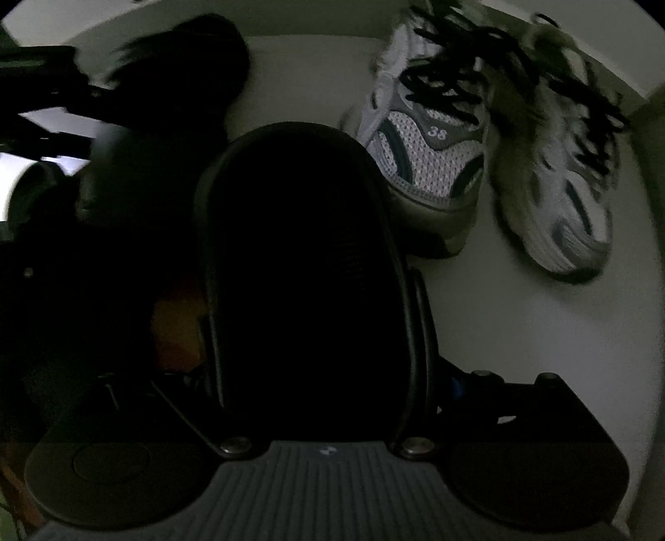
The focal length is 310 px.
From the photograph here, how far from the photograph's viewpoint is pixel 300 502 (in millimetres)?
43

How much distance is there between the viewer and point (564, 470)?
1.62 inches

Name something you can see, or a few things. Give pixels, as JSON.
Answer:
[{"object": "white floor", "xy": [519, 333]}]

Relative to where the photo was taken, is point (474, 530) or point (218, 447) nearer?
point (474, 530)

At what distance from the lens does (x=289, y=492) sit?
4.5 centimetres

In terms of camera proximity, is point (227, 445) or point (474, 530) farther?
point (227, 445)

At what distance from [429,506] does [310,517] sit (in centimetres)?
2.0

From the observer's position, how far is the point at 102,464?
0.136 feet

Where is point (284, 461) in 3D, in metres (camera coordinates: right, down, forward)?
(-0.010, 0.035, 0.053)

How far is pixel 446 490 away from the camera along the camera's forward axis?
1.72 inches

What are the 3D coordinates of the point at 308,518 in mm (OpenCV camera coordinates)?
(-5, 38, 40)

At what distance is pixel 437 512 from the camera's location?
0.040m

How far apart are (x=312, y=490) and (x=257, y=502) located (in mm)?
10

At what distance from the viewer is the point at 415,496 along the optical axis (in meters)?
0.044

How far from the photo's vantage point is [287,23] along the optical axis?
229 mm

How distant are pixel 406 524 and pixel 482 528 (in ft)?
0.042
